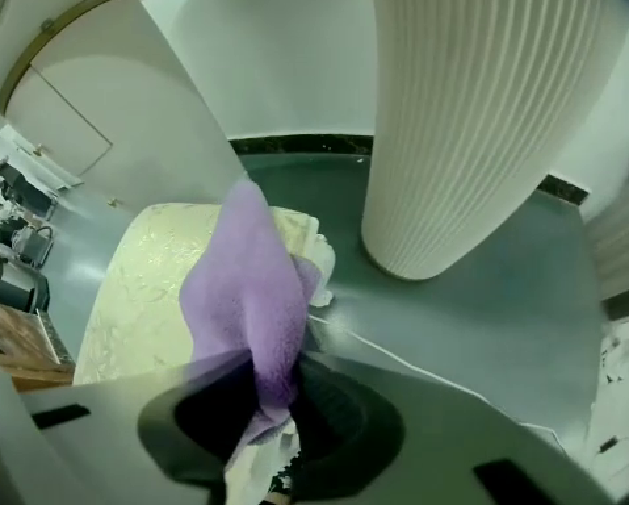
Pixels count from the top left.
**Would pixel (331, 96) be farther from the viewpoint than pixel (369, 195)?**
Yes.

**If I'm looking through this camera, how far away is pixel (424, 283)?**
I'd estimate 53.8 cm.

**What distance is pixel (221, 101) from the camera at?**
It's about 60.2 cm away.

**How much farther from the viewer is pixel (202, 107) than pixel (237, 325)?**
Pixel (202, 107) is 28.7 cm farther back.

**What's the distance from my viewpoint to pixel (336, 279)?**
57.6 cm.

